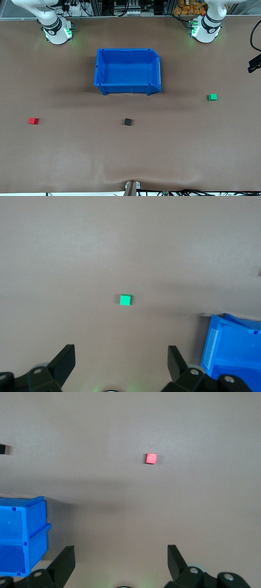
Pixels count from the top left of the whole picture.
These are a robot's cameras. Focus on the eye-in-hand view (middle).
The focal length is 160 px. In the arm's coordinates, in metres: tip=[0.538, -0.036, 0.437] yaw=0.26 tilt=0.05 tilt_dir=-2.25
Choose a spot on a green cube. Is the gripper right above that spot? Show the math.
Green cube: pixel (125, 299)
Going straight down, the gripper lands at: (134, 298)
Error right in the image: about -0.030 m
Error up in the image: about 0.000 m
Image right, in the arm's axes = (cos(yaw), sin(yaw)) = (cos(0.26), sin(0.26)) = (0.966, 0.257)
Image up, in the arm's axes = (-sin(yaw), cos(yaw)) = (-0.257, 0.966)
Move = error right * image right + error up * image up = -0.030 * (0.966, 0.257) + 0.000 * (-0.257, 0.966) = (-0.029, -0.008) m
Target = tip + move = (0.538, -0.036) + (-0.029, -0.008) = (0.509, -0.044) m
Length of the move = sqrt((-0.029)^2 + (-0.008)^2) = 0.030 m
Lined up (within 0.02 m)? 0.030 >= 0.02, so no
